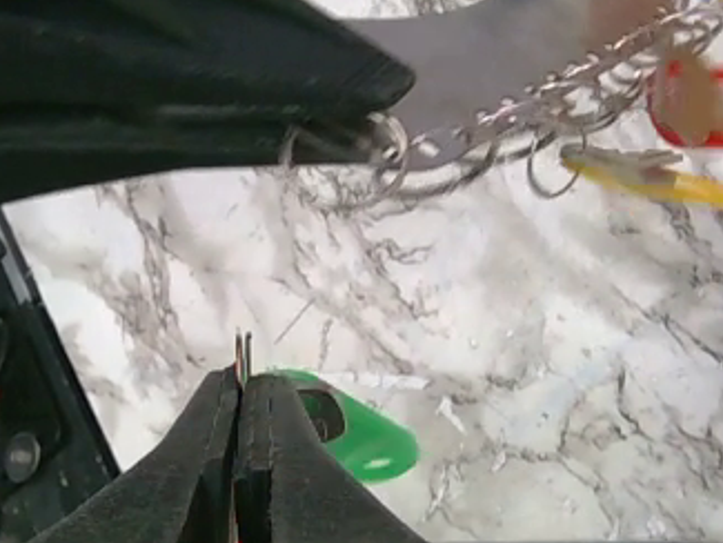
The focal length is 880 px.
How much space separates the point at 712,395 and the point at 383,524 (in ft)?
0.980

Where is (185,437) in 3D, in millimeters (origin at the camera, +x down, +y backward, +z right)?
(20, -107, -22)

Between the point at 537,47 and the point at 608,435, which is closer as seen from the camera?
the point at 537,47

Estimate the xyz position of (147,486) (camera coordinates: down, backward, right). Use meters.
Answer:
(0.023, -0.091, -0.023)

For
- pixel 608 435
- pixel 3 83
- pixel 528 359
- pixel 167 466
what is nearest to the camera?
pixel 167 466

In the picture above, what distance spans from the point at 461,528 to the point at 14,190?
0.278m

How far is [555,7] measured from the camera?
0.724 ft

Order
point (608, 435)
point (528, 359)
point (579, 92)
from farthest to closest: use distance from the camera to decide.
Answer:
point (528, 359)
point (608, 435)
point (579, 92)

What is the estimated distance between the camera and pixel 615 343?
372mm

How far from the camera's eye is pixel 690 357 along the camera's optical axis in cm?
35.7

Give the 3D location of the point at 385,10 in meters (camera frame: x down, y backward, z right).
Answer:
(-0.142, -0.478, 0.013)

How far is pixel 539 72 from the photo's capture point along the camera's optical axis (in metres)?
0.196

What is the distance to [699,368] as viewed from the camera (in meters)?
0.354

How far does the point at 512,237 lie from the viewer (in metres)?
0.407

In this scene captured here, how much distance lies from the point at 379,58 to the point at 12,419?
1.501 feet

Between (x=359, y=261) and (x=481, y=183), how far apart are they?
2.84 inches

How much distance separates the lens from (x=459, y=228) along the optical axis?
16.62 inches

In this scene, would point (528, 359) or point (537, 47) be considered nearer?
point (537, 47)

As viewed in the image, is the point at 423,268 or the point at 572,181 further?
the point at 423,268

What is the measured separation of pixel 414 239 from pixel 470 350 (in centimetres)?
6.4

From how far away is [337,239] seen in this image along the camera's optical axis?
45.5 centimetres

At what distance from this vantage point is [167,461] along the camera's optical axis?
98 millimetres

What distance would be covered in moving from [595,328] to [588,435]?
45mm
